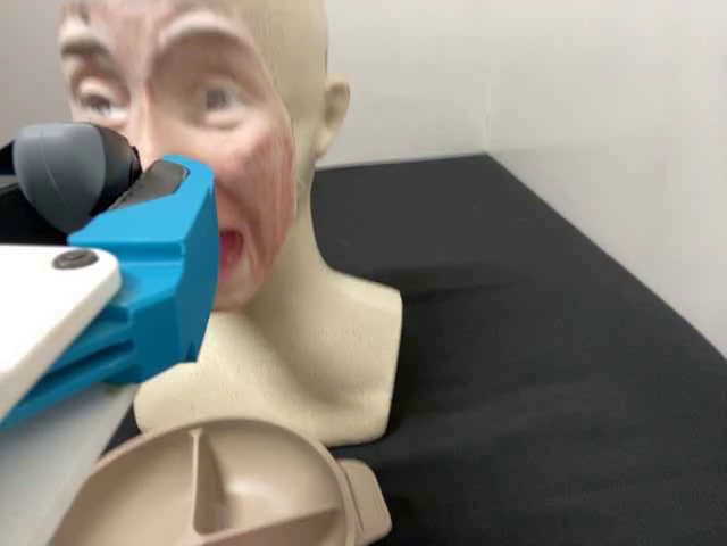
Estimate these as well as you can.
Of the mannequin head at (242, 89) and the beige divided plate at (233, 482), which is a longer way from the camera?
The beige divided plate is farther.
